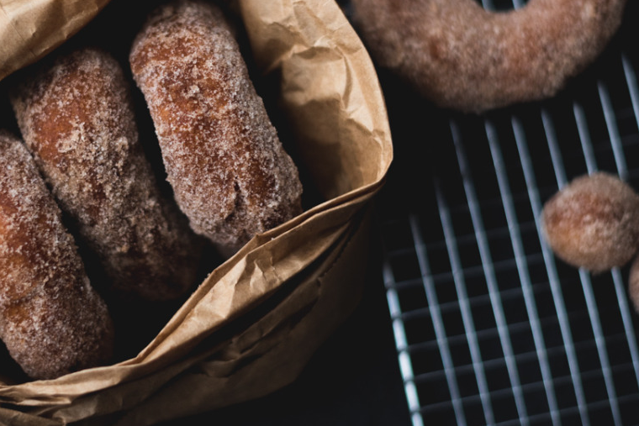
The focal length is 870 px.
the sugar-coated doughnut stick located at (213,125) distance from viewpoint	22.7 centimetres
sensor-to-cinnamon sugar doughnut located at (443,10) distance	27.2 centimetres
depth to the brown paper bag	23.0 centimetres
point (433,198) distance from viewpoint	28.9 centimetres
